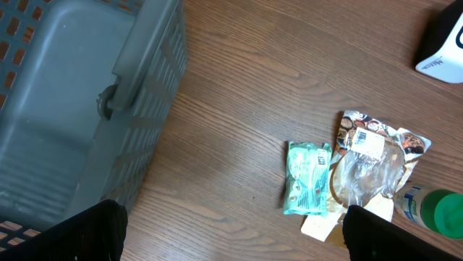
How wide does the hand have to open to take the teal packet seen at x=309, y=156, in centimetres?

7.1 centimetres, roughly.

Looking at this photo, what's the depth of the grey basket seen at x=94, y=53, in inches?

About 15.0 inches from the camera.

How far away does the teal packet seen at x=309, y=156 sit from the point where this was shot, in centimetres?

It's about 38.9 centimetres away.

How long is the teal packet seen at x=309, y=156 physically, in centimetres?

Roughly 11.5 centimetres.

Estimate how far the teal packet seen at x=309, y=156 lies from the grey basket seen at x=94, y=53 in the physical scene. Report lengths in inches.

About 15.5 inches.

